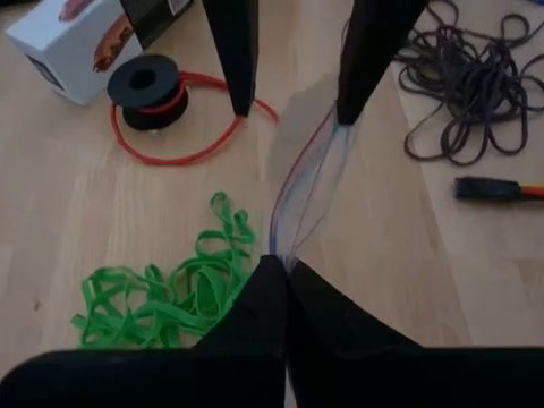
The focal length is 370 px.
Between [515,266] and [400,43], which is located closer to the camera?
[400,43]

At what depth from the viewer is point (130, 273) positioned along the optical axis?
0.893 ft

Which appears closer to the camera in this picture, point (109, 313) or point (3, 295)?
point (109, 313)

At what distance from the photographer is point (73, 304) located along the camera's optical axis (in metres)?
0.272

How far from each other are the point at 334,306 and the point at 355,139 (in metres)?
0.260

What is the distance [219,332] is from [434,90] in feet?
1.083

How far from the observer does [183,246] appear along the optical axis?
28.6 centimetres

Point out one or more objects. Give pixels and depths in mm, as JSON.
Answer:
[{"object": "white box", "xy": [75, 45], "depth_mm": 327}, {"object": "black disc", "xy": [154, 96], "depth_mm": 315}]

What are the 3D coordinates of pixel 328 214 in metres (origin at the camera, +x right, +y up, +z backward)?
(0.043, -0.008, -0.285)

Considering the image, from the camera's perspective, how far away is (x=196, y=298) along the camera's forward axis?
24.8cm

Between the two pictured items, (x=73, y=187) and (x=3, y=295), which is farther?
(x=73, y=187)

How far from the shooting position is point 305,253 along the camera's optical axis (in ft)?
0.899

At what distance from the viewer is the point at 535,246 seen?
260mm

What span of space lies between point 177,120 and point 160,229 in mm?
112

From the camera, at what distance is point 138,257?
28.5 cm

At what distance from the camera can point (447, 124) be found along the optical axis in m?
0.314

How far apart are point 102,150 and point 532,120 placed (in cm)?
37.3

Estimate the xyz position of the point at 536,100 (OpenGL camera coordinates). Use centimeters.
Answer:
(22.0, 8.7, -31.6)
